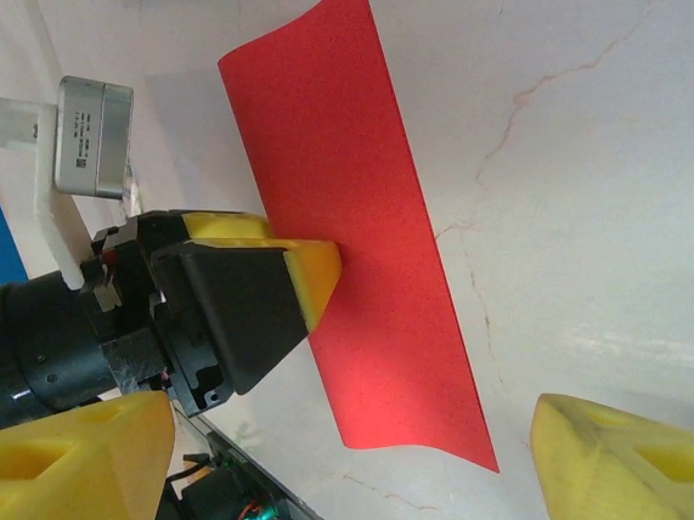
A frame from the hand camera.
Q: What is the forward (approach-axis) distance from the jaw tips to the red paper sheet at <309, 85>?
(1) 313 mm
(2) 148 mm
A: (2)
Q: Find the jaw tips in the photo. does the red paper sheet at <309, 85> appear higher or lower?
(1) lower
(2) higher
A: (2)
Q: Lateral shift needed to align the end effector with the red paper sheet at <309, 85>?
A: left by 19 mm
